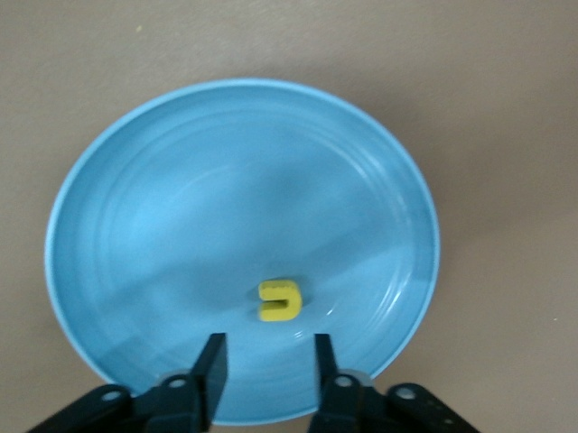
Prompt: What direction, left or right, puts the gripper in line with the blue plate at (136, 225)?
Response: Left.

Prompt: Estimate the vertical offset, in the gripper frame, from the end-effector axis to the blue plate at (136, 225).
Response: Up by 5.8 cm.

